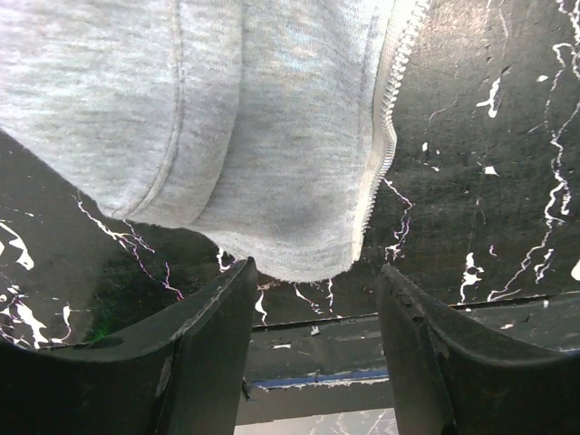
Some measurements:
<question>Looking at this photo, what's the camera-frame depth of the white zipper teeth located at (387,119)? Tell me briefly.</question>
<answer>Somewhere near 5.4 inches.</answer>
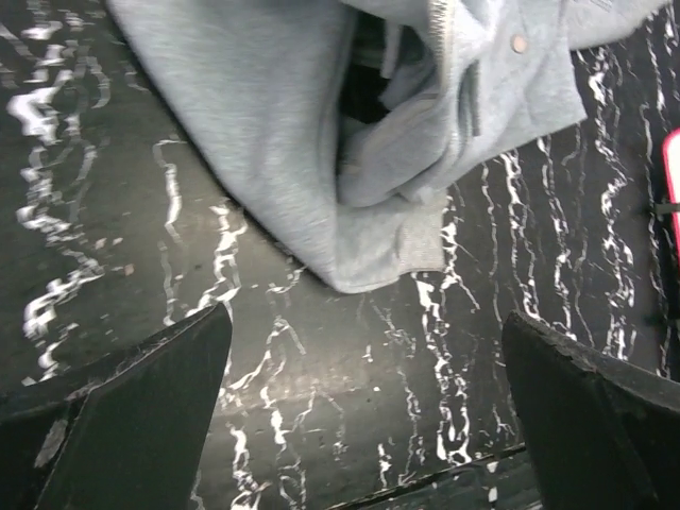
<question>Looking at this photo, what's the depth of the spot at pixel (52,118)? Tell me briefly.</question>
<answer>Somewhere near 14.0 inches.</answer>
